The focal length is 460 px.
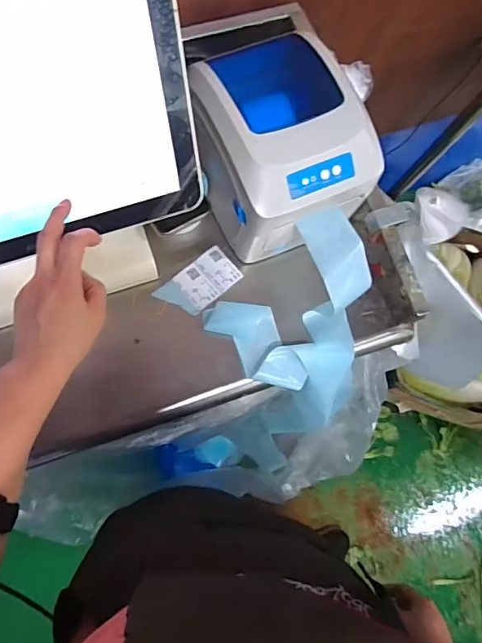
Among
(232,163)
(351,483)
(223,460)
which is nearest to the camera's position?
(232,163)

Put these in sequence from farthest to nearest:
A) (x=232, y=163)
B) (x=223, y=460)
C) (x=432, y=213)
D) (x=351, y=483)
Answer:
(x=351, y=483), (x=223, y=460), (x=432, y=213), (x=232, y=163)

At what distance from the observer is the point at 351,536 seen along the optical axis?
1.344m

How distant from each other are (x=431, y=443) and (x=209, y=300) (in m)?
1.050

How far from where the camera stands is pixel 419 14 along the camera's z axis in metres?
0.804

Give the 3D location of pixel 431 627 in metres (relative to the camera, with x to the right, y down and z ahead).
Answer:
(0.212, 0.349, 0.581)

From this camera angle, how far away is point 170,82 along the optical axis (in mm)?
405

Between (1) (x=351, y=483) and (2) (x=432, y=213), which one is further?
(1) (x=351, y=483)

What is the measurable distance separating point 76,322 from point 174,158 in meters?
0.196

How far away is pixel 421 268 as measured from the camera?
27.66 inches

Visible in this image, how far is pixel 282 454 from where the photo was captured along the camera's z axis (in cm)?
85.1

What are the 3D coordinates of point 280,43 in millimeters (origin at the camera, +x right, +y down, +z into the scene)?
(46, -345, 559)

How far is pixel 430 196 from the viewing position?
2.042 feet

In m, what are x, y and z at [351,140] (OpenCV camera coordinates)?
(0.120, -0.203, 0.522)

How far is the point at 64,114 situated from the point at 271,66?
295 mm

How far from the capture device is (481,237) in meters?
1.271

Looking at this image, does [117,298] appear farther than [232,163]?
Yes

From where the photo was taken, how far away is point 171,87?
0.408 meters

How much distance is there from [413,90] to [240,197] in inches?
26.30

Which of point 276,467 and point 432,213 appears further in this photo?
point 276,467

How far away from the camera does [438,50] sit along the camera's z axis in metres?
0.904

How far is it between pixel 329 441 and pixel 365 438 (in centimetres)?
6.9

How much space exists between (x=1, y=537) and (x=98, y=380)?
0.326m
